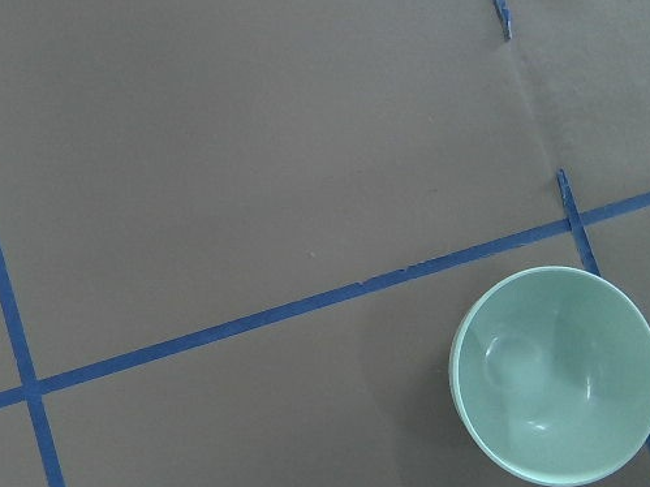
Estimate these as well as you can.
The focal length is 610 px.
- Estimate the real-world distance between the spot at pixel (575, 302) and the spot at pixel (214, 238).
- 25.0 cm
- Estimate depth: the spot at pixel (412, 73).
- 45.9 cm
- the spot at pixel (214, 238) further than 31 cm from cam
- yes
